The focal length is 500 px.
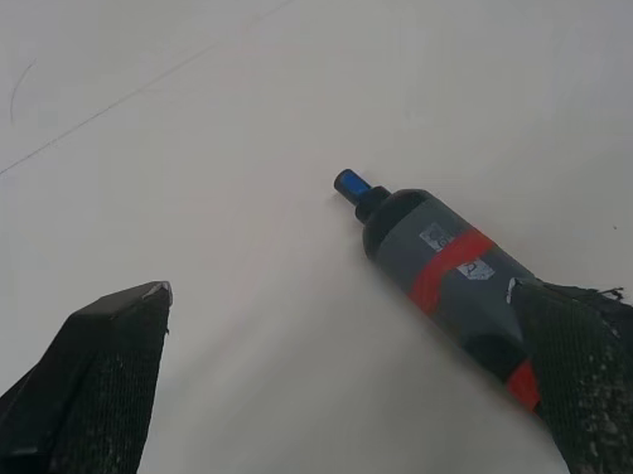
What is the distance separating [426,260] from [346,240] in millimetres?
43

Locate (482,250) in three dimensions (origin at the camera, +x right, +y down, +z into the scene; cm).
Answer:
(5.1, 0.4, 15.7)

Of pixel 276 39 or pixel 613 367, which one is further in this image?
pixel 276 39

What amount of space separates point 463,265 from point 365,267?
0.043 meters

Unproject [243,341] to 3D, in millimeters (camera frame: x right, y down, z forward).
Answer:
(-25, 36, 176)

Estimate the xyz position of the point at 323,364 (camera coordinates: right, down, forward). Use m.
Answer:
(0.003, 0.042, 0.169)

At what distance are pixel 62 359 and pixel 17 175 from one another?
20.8 centimetres

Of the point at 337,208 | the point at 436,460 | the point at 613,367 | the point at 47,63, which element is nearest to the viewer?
the point at 613,367

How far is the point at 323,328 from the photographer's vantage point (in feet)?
0.579

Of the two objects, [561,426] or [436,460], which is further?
[436,460]

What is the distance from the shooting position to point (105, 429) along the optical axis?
0.069m

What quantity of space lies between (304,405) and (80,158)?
0.161 m

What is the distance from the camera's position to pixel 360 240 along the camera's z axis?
0.193 meters

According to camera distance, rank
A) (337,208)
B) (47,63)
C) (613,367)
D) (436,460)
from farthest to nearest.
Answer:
(47,63), (337,208), (436,460), (613,367)

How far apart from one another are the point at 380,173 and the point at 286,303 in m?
0.065

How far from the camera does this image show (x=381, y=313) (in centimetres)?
17.8

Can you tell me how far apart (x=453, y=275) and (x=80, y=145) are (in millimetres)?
187

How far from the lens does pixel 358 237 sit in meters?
0.194

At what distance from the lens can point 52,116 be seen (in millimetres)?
255

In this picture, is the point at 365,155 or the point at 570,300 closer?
the point at 570,300

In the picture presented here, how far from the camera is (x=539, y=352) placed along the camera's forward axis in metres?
0.092

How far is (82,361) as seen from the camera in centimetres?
6.6

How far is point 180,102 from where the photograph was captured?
0.807ft
